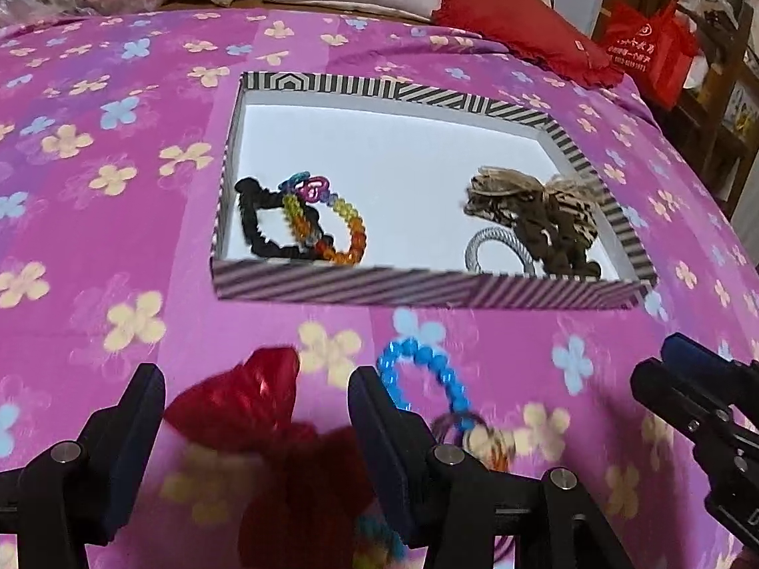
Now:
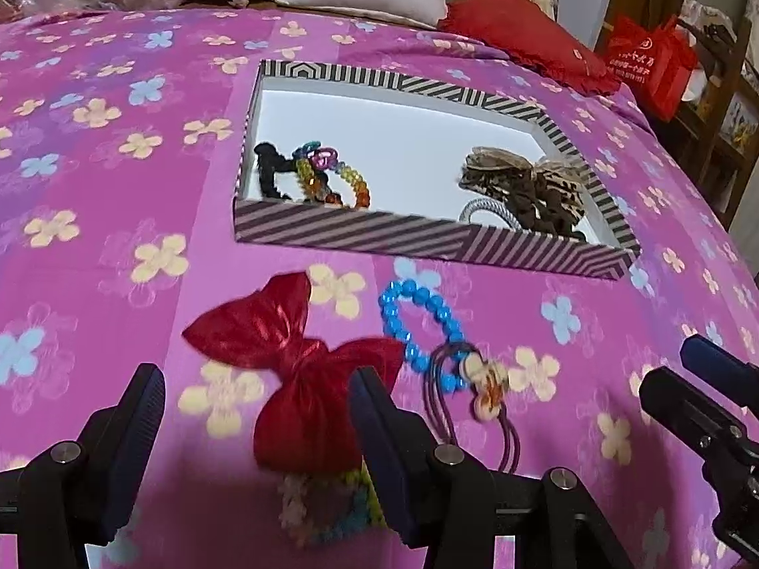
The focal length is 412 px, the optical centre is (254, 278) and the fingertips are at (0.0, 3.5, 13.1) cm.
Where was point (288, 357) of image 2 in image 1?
[275, 444]
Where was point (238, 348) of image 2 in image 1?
[222, 431]
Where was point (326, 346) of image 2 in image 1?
[316, 432]
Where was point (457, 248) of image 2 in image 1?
[463, 297]
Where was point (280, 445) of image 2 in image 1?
[267, 543]
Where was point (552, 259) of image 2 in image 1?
[566, 298]
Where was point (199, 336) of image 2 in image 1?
[180, 416]
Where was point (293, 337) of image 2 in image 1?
[280, 422]
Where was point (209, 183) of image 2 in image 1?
[186, 226]
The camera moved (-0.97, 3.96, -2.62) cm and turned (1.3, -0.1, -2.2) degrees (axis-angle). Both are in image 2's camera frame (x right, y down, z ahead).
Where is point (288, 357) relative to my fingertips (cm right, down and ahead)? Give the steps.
Same point in image 1: (275, 444)
Lens distortion: too large to triangulate
Depth by eye ≈ 19.3 cm
Right of the camera = (x - centre x) * depth / focal length = (288 - 254) * 19.3 / 412 = 1.6 cm
Down from the camera = (y - centre y) * depth / focal length = (357 - 278) * 19.3 / 412 = 3.7 cm
From the fingertips = (right, down, depth) - fingertips = (1.6, 3.7, 19.3) - (0.0, 3.5, 13.1) = (1.6, 0.2, 6.2) cm
Would closing now pinch that exact spot? no
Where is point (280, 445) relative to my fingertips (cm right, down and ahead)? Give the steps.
Same point in image 1: (267, 543)
Lens distortion: too large to triangulate
Depth by eye ≈ 16.0 cm
Right of the camera ≈ 1.1 cm
Down from the camera ≈ 6.9 cm
From the fingertips = (right, down, depth) - fingertips = (1.1, 6.9, 16.0) - (0.0, 3.5, 13.1) = (1.1, 3.4, 2.9) cm
Would closing now pinch that exact spot? no
